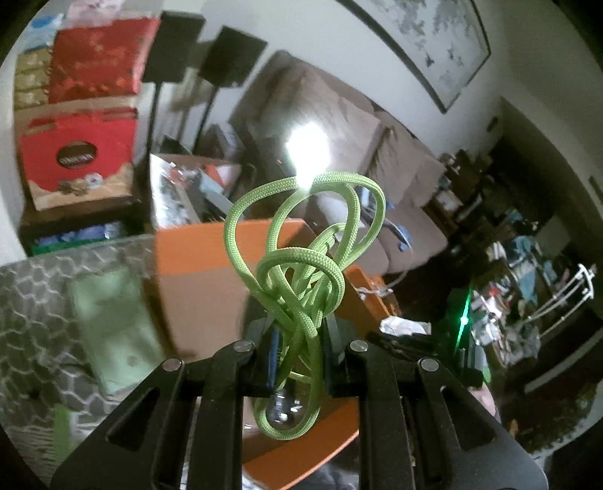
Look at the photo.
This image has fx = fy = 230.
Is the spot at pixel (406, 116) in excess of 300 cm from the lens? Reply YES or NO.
NO.

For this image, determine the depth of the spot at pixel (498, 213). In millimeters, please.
It's about 2855 mm away.

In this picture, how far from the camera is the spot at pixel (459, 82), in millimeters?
Close to 1335 mm.

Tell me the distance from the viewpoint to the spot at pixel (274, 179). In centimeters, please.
70.4 cm or so.

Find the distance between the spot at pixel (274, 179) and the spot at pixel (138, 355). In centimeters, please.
That's roughly 62.8 cm.

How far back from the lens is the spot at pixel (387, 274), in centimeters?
Its depth is about 121.4 cm.

